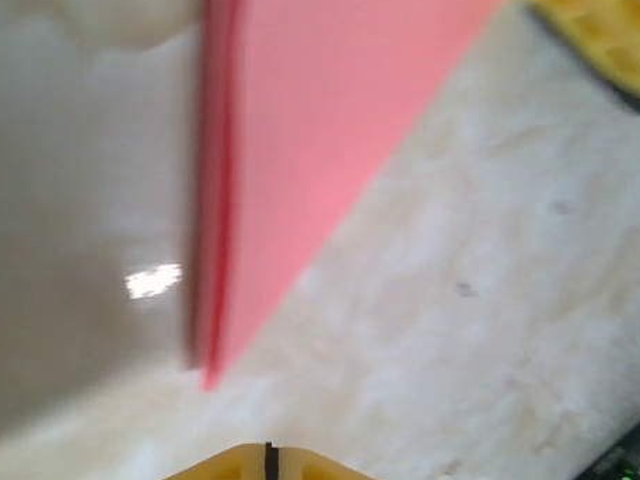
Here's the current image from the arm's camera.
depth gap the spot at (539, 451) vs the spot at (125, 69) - 21.9cm
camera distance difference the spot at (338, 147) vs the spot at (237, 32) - 2.5cm
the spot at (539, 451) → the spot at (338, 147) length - 25.4cm
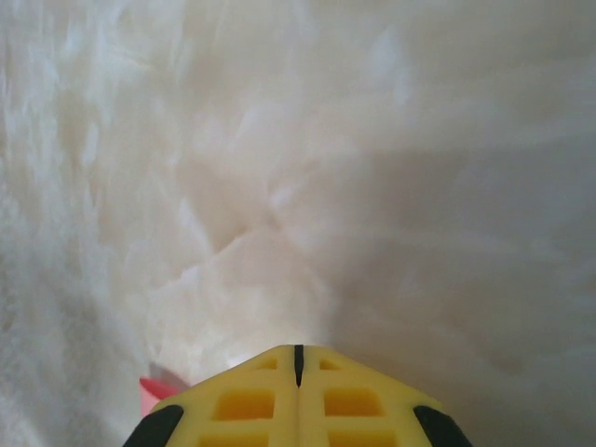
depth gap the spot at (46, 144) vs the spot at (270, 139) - 10.9cm
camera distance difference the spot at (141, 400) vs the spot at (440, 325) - 8.0cm
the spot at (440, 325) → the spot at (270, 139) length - 6.8cm
